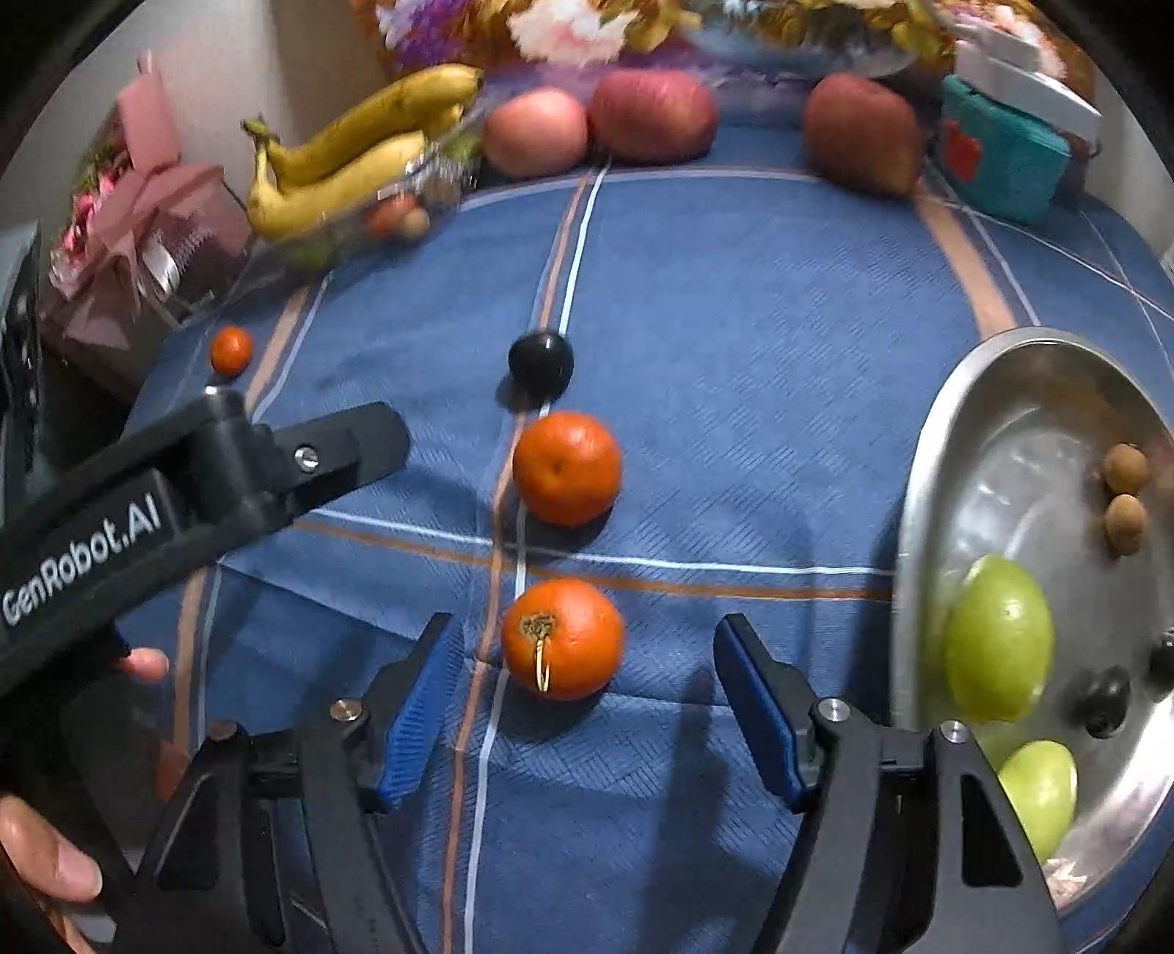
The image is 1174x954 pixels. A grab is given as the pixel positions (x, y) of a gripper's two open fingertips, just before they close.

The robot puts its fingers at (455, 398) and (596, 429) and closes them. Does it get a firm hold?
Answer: No

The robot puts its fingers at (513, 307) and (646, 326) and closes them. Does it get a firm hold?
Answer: No

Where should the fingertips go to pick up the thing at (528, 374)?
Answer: [[496, 398], [597, 340]]

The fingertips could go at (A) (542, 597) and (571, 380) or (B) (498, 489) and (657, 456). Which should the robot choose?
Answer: B

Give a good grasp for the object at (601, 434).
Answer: [[509, 530], [643, 429]]

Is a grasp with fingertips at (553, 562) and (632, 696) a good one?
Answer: Yes

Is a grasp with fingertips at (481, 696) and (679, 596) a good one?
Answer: Yes

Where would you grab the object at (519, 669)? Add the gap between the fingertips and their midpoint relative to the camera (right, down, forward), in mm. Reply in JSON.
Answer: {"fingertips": [[562, 730], [580, 549]], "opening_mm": 58, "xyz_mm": [-4, 42, 135]}

